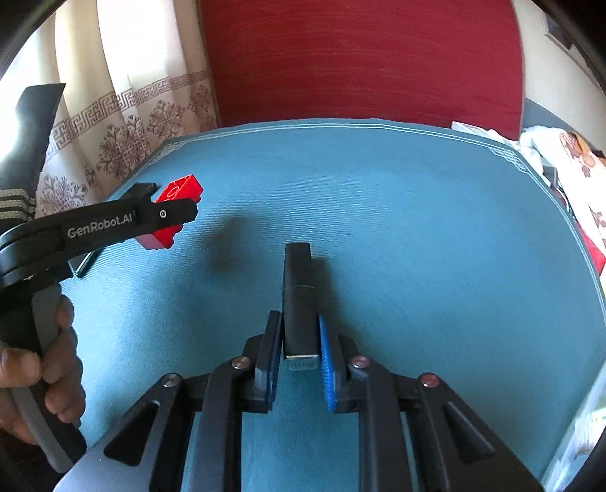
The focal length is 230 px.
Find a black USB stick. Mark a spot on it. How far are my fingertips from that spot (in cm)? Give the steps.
Where the fingertips would meet: at (299, 323), depth ≈ 12.9 cm
Black USB stick: at (298, 303), depth ≈ 11.7 cm
Forward = object depth − fingertip depth = 11.7 − 12.9 = -1.2 cm
Right of the fingertips ≈ -0.1 cm
Down from the fingertips ≈ -1.4 cm
Total distance = √(forward² + right² + down²) = √((-1.2)² + (-0.1)² + (-1.4)²) = 1.8 cm
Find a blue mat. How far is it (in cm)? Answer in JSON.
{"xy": [417, 227], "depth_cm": 17.2}
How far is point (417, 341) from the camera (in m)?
0.116
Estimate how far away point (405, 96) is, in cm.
78.9
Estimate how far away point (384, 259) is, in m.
0.157
